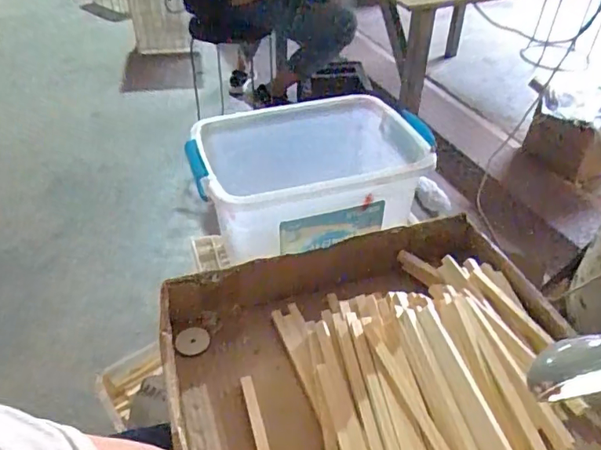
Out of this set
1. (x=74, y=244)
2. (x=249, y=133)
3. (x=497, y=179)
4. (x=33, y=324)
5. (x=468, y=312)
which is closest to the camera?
(x=468, y=312)

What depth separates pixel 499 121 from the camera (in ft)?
7.34

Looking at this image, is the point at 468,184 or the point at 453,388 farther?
the point at 468,184

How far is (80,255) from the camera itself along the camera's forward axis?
5.531ft

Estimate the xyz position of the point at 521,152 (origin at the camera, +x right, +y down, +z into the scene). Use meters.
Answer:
(0.832, -0.274, 1.958)

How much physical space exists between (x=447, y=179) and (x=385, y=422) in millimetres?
1607

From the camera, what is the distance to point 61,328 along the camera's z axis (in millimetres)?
1491

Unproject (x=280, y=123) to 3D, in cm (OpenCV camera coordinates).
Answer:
(-2.7, -13.5, 69.2)

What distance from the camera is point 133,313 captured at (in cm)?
144.3

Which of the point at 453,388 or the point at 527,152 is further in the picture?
the point at 527,152

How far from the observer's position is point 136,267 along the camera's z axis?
1.55m

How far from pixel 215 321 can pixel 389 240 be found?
231 mm

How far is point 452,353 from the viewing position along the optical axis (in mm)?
477

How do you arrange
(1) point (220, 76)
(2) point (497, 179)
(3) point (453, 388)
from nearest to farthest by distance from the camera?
1. (3) point (453, 388)
2. (2) point (497, 179)
3. (1) point (220, 76)

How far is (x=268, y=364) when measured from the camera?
55.7cm

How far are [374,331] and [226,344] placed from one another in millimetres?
167

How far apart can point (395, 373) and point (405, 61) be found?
1.34 metres

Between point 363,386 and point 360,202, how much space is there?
0.678 feet

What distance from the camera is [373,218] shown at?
614 millimetres

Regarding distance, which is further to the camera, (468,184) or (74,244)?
(468,184)

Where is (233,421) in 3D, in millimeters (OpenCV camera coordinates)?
(-65, 191, 504)

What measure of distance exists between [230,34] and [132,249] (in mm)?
1037

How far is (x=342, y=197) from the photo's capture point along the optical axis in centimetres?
57.1
